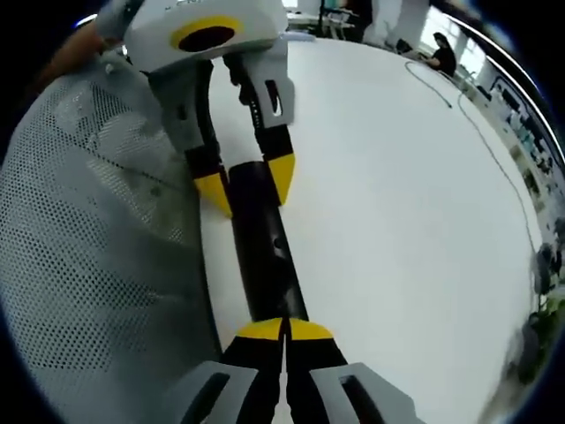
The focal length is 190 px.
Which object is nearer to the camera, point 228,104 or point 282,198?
point 282,198

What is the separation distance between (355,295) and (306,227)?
7.1 cm

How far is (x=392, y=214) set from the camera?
0.533 feet

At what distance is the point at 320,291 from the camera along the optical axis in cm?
14.0

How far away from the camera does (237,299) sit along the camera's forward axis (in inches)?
5.43

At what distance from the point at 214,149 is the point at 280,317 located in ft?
0.409

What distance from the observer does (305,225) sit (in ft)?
0.521

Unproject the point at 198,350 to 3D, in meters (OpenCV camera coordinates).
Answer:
(-0.069, 0.099, 0.117)

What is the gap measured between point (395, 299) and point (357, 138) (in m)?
0.184

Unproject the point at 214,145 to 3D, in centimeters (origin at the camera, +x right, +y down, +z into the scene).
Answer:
(-4.7, -5.6, 11.2)

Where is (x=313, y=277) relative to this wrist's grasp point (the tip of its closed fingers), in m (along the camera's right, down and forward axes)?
(0.013, -0.016, 0.016)

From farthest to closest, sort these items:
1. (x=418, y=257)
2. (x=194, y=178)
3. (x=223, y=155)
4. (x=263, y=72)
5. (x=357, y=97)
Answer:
(x=357, y=97) > (x=223, y=155) > (x=418, y=257) > (x=194, y=178) > (x=263, y=72)

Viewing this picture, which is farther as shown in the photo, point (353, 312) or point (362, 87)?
point (362, 87)

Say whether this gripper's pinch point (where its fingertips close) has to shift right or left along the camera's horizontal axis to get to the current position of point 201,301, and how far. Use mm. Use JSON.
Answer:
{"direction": "left", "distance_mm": 79}

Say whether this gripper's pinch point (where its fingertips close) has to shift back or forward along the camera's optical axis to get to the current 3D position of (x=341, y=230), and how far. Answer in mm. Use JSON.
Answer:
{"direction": "forward", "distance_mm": 29}

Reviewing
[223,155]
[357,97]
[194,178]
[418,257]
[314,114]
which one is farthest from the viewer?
[357,97]

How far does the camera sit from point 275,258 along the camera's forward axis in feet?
0.443

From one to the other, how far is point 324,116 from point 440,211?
0.625 ft

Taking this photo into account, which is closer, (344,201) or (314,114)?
(344,201)

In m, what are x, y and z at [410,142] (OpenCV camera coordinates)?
(0.182, -0.122, 0.201)

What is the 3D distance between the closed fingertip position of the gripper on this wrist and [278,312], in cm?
1.6

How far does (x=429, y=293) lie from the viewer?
13.4 centimetres

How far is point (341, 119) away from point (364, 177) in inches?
3.82

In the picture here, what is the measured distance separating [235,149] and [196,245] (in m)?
0.111

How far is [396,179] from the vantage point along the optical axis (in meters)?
0.177

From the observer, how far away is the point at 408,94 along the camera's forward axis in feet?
0.866

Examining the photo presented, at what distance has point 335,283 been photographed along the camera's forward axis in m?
0.142
